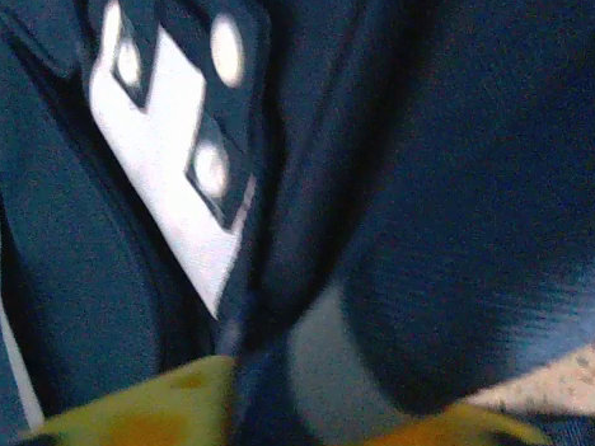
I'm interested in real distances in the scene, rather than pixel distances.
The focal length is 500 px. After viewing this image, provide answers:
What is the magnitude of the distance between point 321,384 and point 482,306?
0.022m

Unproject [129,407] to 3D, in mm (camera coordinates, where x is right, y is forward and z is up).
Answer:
(-24, 71, -26)

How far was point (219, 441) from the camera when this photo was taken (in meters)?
0.064

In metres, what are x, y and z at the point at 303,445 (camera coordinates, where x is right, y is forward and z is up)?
(0.001, 0.065, -0.028)

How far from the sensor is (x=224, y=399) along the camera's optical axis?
0.074 m

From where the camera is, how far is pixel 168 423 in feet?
0.225

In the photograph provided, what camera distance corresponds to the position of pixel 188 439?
6.3cm

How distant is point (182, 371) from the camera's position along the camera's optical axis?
0.272ft

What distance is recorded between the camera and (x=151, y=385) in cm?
7.8

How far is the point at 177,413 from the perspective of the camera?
0.230 feet

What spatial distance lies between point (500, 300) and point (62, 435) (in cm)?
5.5

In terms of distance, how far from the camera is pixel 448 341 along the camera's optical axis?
52 mm

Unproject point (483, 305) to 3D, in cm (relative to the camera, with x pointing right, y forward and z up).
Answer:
(1.8, 5.1, -0.8)

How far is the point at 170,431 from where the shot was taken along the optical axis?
0.067m
